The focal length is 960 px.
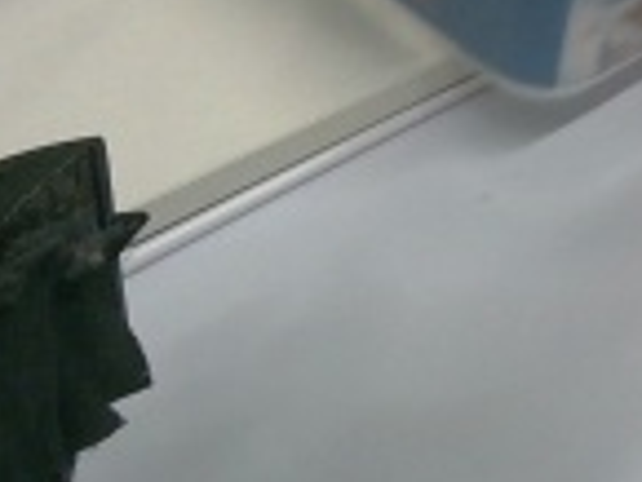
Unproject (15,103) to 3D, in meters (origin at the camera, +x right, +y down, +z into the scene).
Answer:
(-0.058, -0.027, 0.200)

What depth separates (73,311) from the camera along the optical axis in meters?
0.08

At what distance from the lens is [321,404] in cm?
17.1

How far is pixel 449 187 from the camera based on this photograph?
20.0 centimetres

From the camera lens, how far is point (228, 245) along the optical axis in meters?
0.19

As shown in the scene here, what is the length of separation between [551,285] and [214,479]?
70 mm

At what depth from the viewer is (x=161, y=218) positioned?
0.19m

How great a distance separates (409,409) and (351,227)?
0.04 m

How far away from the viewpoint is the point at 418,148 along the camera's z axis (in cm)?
20.8

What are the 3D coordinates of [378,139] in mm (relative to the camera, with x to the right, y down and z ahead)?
(13, -22, 208)

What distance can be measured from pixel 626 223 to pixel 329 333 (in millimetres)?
65

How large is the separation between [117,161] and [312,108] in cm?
3.9

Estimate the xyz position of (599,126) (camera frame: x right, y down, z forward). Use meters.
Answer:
(0.063, -0.026, 0.210)

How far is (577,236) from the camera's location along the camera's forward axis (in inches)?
7.51

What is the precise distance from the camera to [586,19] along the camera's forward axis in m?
0.17

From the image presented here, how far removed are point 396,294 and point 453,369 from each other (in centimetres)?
2.0

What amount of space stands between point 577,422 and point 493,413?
15mm

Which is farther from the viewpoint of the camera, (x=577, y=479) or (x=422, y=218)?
(x=422, y=218)

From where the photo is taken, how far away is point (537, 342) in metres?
0.18
